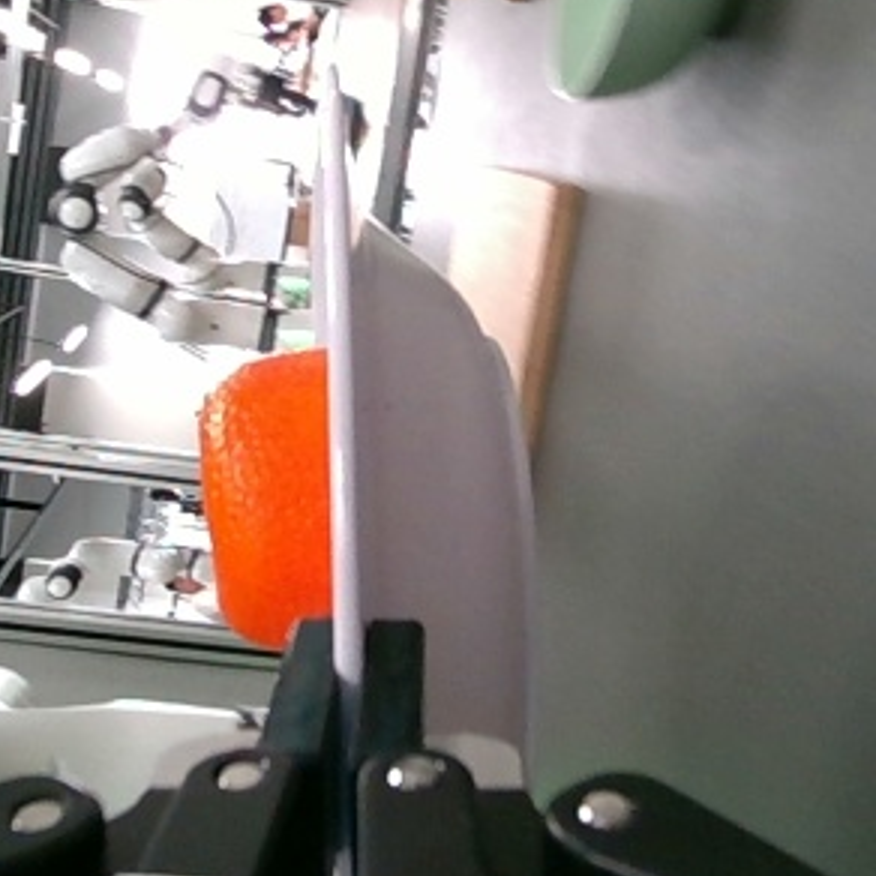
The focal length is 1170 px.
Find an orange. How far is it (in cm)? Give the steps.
Location: (268, 487)
Edge pixels: (262, 359), (269, 647)
Size in pixels = √((269 - 262)² + (647 - 359)²) = 288 px
Real size ≈ 5.6 cm
Depth = focal length · real size / size in pixels = 1170 · 5.6 / 288 = 22.8 cm
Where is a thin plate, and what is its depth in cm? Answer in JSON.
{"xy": [436, 427], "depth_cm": 18.2}
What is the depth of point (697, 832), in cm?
10.6
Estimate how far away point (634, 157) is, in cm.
60.3
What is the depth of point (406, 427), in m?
0.178
